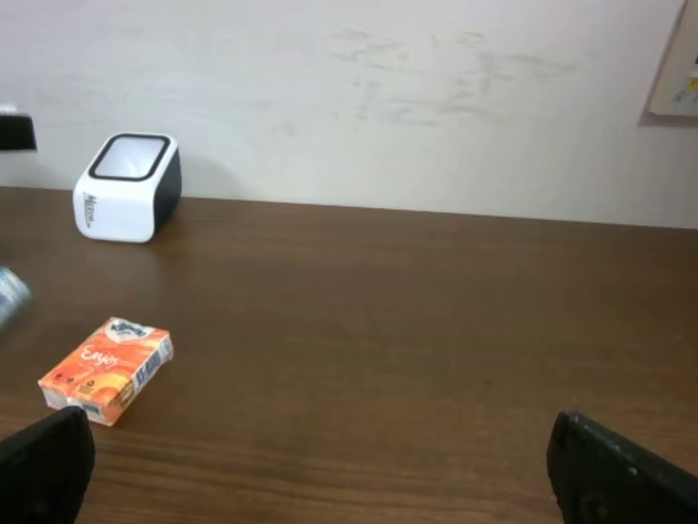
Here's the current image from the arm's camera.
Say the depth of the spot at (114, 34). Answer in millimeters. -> 533
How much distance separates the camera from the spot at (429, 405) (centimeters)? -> 33
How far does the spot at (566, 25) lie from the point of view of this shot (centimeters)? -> 53
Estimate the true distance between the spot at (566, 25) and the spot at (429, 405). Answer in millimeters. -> 450
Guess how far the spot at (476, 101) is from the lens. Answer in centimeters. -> 57
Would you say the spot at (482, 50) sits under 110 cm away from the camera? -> Yes.
